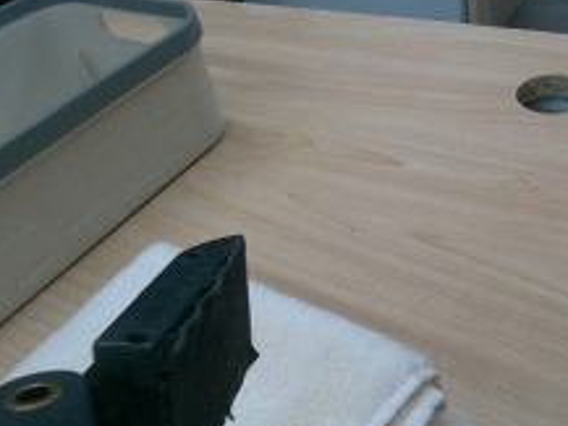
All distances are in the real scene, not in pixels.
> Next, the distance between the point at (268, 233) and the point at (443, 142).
My estimate is 12.7 cm.
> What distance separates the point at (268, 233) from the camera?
Looks like 33.6 cm.
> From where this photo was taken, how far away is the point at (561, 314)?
Roughly 24.0 cm.
